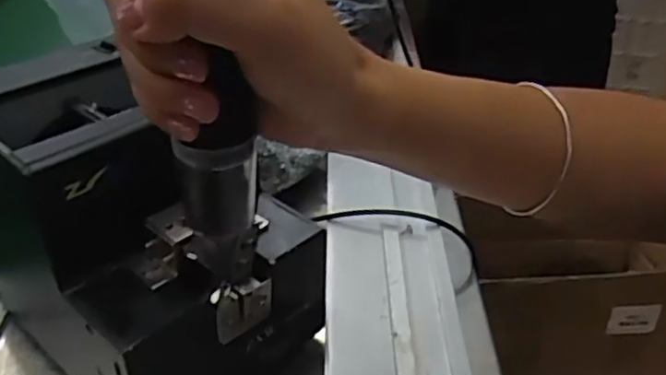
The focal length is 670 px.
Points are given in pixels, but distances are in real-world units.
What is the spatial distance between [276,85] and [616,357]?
0.71 metres

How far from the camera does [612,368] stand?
80.9 centimetres

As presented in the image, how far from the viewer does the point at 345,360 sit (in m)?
0.36

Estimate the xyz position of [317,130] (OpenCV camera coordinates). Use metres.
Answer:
(-0.006, -0.023, 0.269)

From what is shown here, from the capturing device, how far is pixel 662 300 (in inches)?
29.98

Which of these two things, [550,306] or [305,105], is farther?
[550,306]

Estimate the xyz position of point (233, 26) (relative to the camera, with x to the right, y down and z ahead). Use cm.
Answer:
(-3.3, -5.4, 22.3)

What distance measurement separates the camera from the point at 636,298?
29.91 inches

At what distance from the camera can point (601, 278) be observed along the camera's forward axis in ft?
2.44

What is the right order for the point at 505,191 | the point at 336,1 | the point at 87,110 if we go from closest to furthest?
the point at 505,191 < the point at 87,110 < the point at 336,1

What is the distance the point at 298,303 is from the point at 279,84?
163mm

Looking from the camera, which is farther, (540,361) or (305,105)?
(540,361)

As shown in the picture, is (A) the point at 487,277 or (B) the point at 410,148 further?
(A) the point at 487,277

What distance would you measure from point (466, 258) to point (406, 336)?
0.12 m

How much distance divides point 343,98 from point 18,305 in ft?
0.88

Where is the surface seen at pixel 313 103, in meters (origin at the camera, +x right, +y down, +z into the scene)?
(-0.007, -0.032, 0.256)

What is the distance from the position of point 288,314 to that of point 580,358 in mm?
552

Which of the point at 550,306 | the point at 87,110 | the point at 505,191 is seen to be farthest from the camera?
the point at 550,306

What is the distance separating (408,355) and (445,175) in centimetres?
10.5

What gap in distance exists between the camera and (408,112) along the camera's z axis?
28.0cm

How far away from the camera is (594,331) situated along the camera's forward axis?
2.556 feet

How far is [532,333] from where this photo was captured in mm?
774

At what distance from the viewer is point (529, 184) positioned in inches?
12.79
